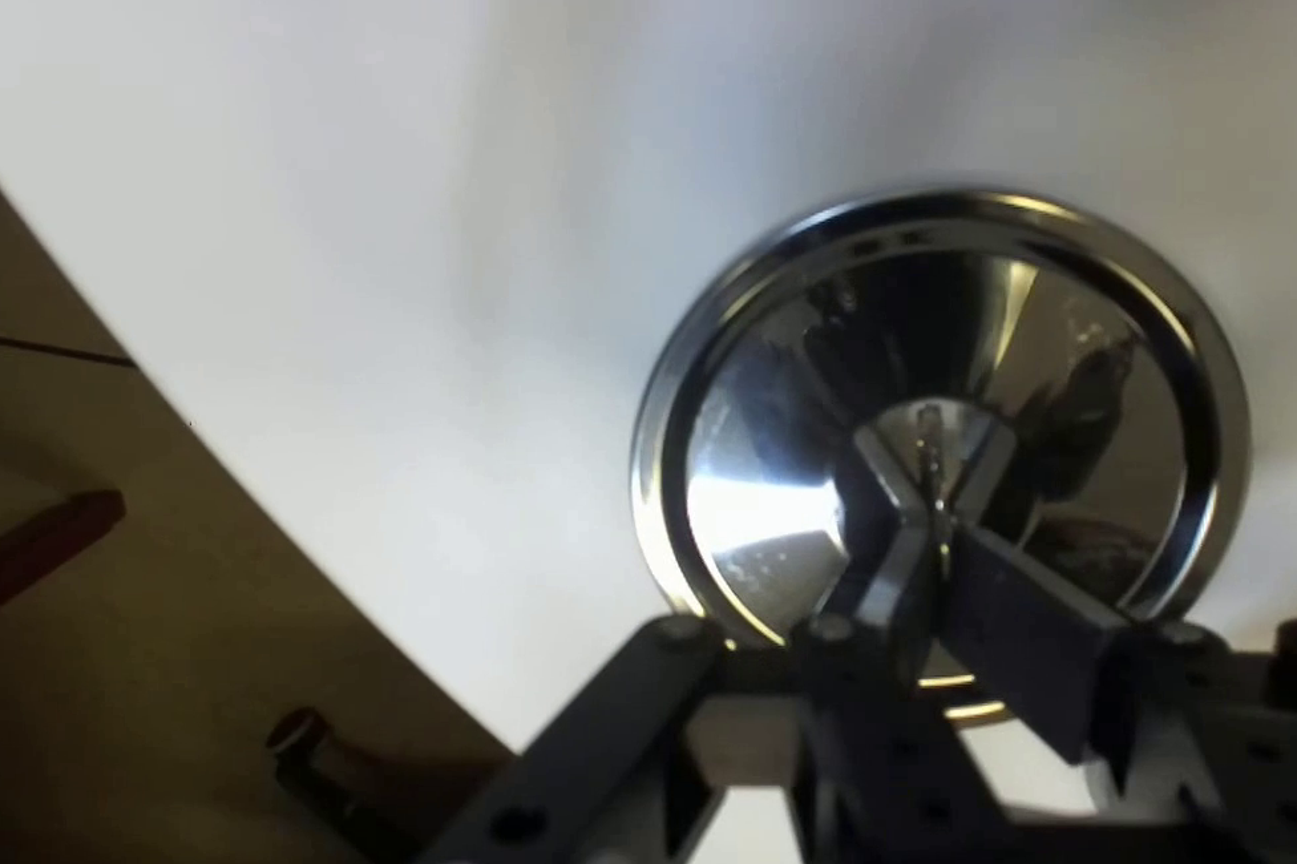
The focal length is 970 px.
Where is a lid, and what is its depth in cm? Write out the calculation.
Location: (945, 310)
Edge pixels: (637, 429), (1243, 390)
Apparent span = √((1243 - 637)² + (429 - 390)²) = 607 px
Actual span ≈ 9.6 cm
Depth = focal length × actual span / apparent span = 970 × 9.6 / 607 = 15.3 cm
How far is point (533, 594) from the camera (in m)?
0.182
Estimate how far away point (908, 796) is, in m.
0.090
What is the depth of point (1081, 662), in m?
0.126
